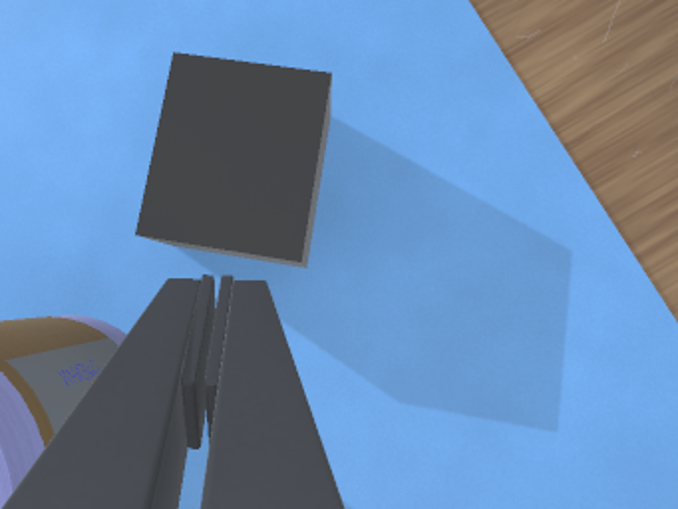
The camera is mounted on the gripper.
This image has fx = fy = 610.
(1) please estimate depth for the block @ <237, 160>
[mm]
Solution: 152 millimeters
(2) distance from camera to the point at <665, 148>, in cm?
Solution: 19.7 centimeters
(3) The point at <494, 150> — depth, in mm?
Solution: 194 millimeters
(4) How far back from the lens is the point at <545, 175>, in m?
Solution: 0.193 meters
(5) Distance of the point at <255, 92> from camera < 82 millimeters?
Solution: No
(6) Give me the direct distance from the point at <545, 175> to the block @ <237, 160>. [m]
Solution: 0.099 meters
